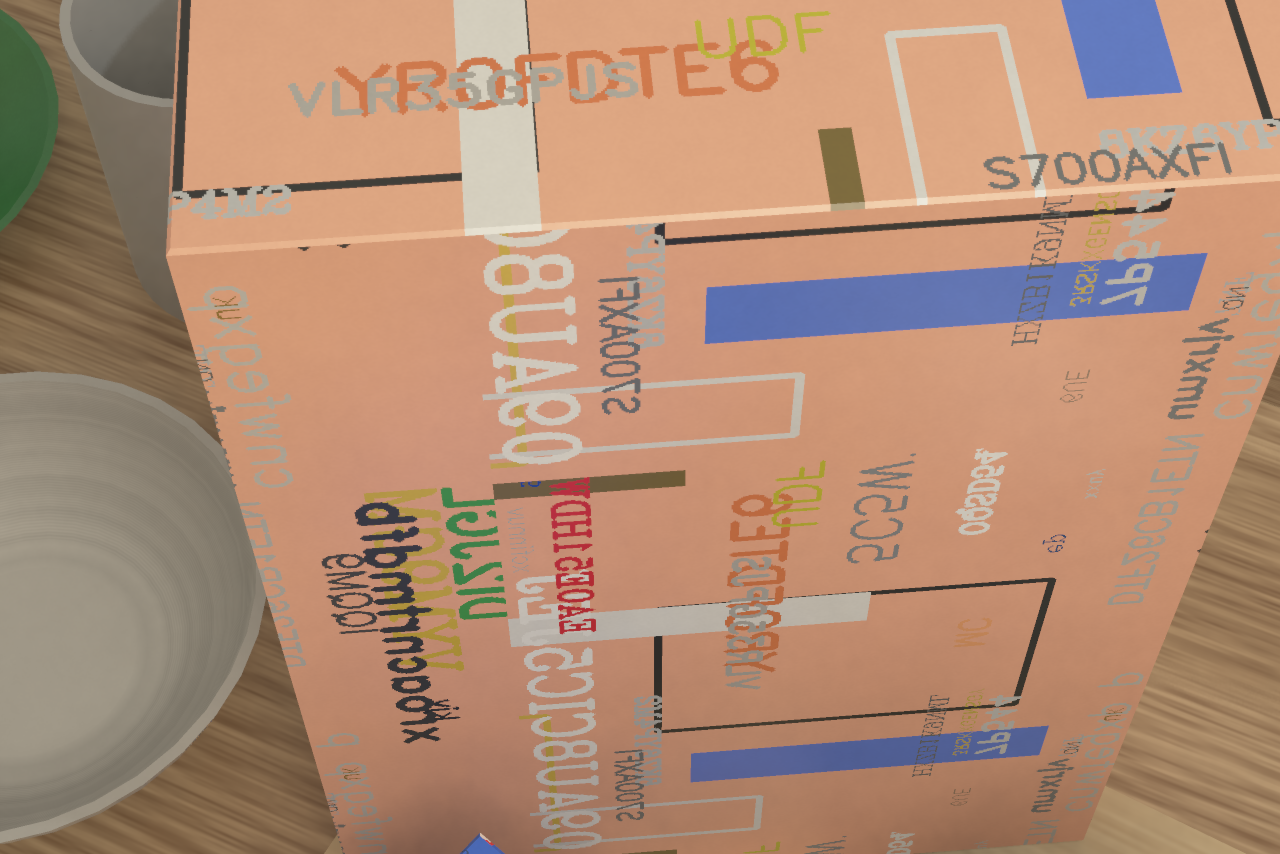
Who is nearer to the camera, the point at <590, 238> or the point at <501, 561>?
point at <590, 238>
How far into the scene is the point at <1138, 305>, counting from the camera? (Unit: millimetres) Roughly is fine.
378
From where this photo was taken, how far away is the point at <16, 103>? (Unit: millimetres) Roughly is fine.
705
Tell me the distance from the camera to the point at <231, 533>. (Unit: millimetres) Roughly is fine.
597
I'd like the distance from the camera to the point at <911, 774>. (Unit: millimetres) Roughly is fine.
532
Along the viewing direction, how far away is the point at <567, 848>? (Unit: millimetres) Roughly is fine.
551
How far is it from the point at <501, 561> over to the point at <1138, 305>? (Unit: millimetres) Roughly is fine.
134
